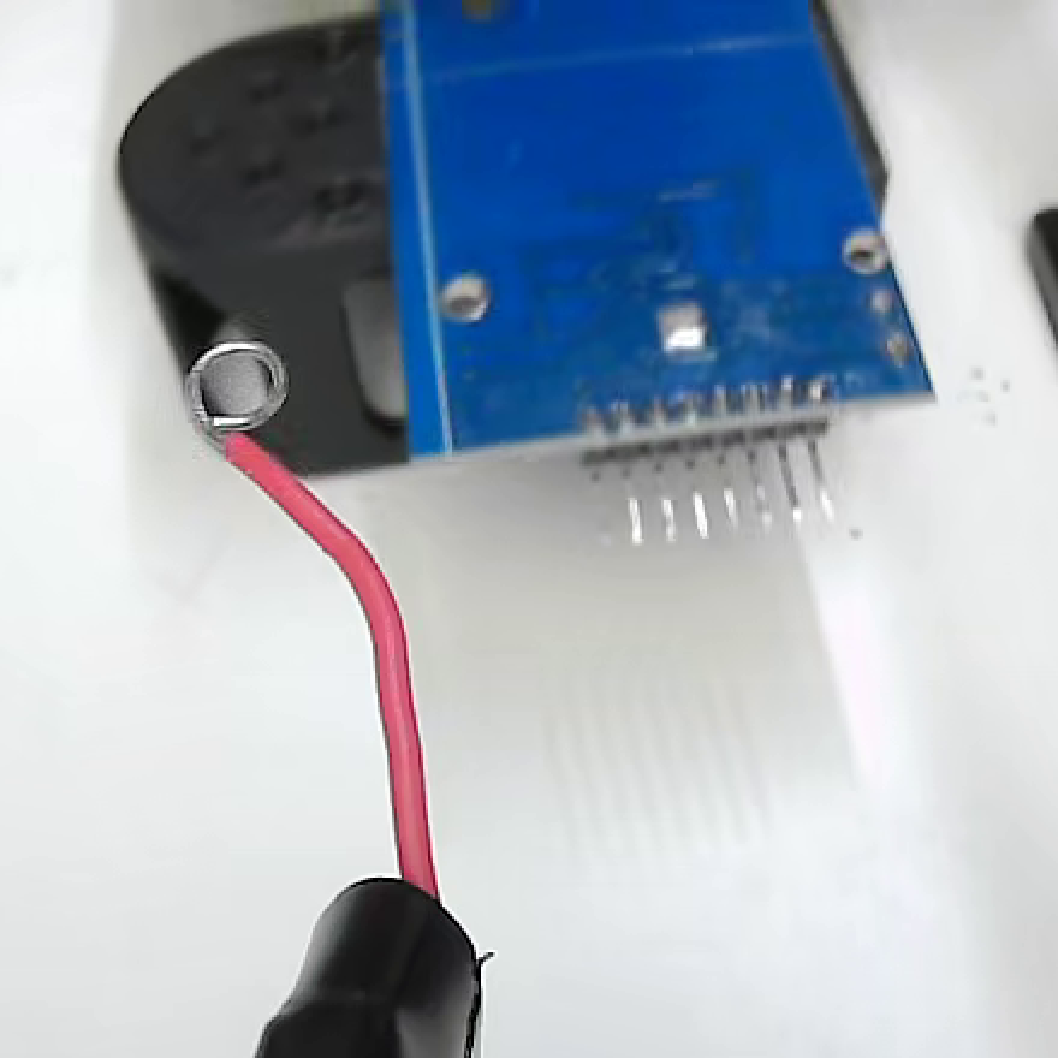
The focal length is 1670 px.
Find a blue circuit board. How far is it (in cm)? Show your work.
Location: (626, 167)
Endpoints: (395, 229), (869, 187)
Apparent span = sqrt((869 - 395)^2 + (229 - 187)^2) = 476 px
True span: about 8.9 cm
Depth = focal length * true span / apparent span = 1670 * 8.9 / 476 = 31.2 cm
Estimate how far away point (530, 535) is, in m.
0.353
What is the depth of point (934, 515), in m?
0.352
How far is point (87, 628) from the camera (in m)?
0.347
